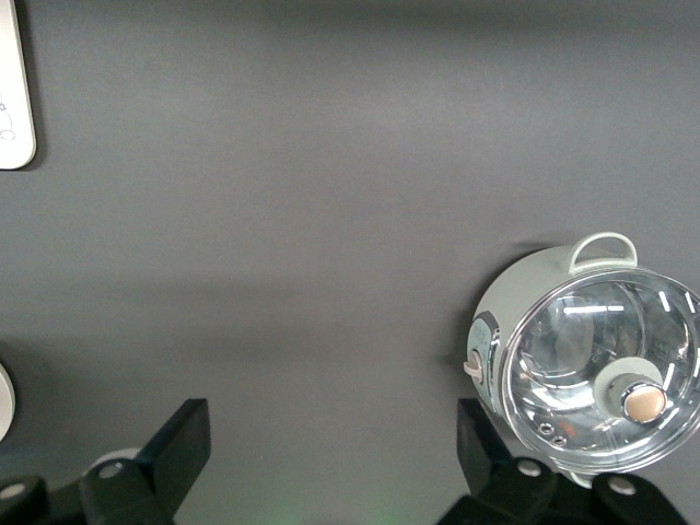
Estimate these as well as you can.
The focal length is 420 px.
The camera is 0.549 meters above the tabletop.
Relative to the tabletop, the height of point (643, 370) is 0.153 meters.
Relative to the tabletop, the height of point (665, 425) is 0.127 meters.
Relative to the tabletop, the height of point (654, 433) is 0.130 meters.
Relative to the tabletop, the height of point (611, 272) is 0.113 meters.
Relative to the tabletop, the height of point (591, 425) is 0.125 meters.
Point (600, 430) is 0.128 meters above the tabletop.
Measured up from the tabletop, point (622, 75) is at 0.000 meters.
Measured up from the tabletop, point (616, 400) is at 0.167 meters.
